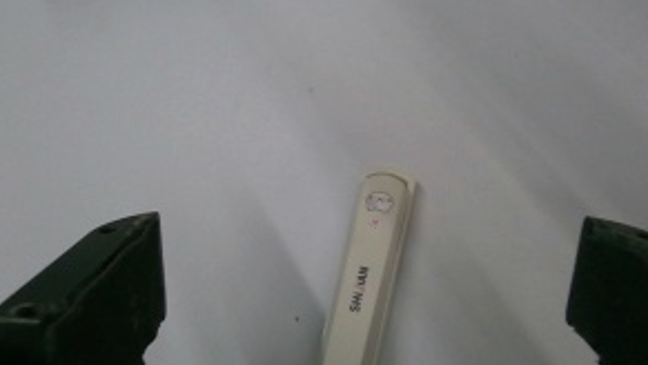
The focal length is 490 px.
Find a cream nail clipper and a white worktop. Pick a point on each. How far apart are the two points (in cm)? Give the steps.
Cream nail clipper: at (364, 306), depth ≈ 11.4 cm
White worktop: at (181, 67), depth ≈ 16.8 cm
Gap in the image plane ≈ 9.2 cm
Depth gap = 16.8 - 11.4 = 5.4 cm
Total distance = √(gap in the image plane² + depth gap²) = √(9.2² + 5.4²) = 10.7 cm
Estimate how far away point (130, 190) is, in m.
0.149
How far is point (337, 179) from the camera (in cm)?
14.1
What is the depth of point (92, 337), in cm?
6.5
